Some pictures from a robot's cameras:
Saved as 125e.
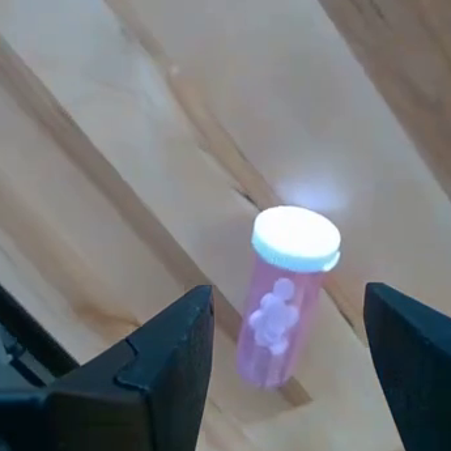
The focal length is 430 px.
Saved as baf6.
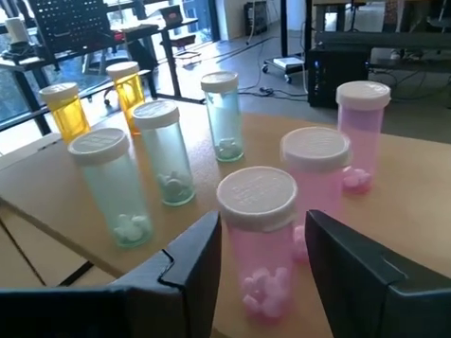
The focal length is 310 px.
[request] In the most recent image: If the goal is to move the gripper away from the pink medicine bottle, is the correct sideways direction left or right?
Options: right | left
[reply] left
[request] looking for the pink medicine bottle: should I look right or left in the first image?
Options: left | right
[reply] right
